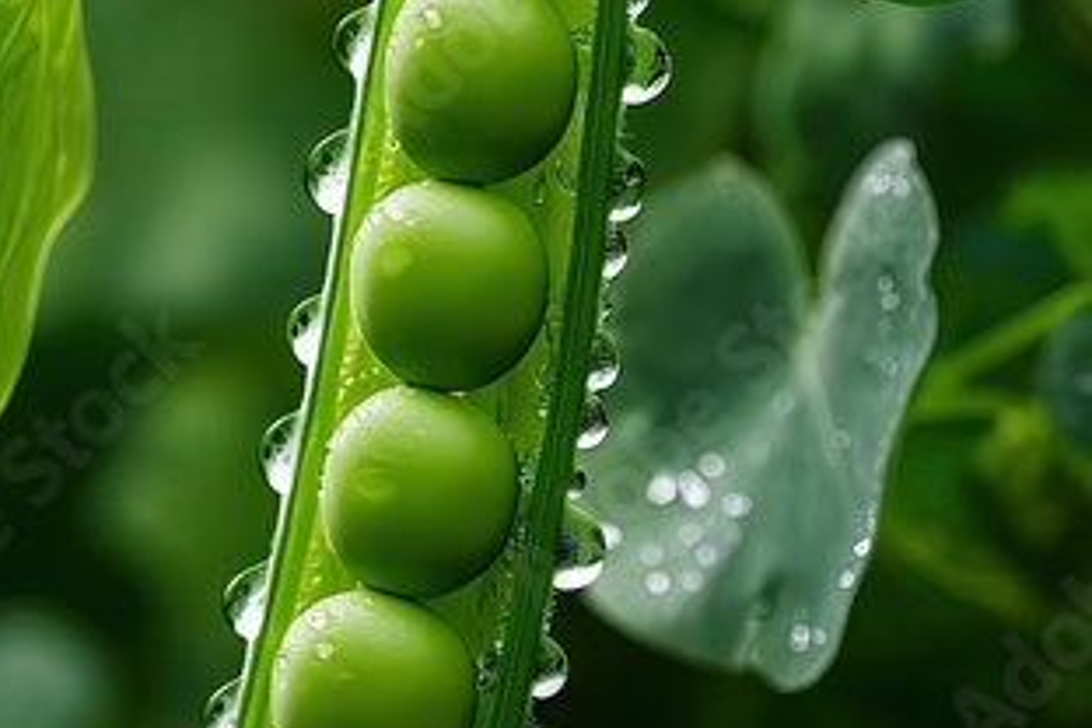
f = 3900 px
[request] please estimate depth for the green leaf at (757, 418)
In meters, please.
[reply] 0.228
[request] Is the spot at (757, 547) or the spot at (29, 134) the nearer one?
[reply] spot at (29, 134)
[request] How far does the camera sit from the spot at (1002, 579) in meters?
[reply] 0.233
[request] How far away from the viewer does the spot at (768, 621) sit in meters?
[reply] 0.211
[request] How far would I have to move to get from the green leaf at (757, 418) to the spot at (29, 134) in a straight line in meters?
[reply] 0.061
